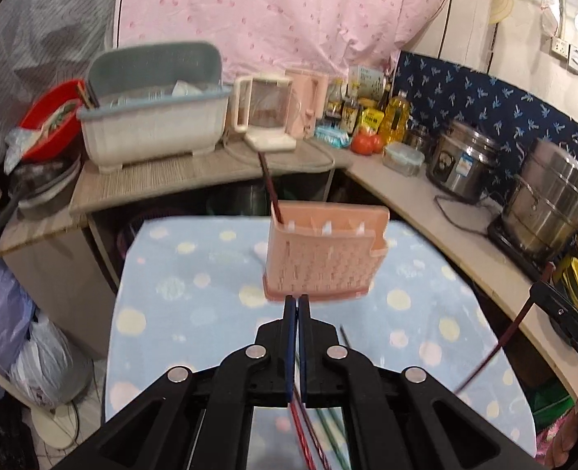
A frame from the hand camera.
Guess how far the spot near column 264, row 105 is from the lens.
68.1 centimetres
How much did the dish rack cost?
Can't tell from the photo.
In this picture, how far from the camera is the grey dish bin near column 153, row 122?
48.6 centimetres
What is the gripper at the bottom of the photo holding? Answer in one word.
Nothing
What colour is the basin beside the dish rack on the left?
The basin is red.
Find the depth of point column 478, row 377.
29.5 centimetres
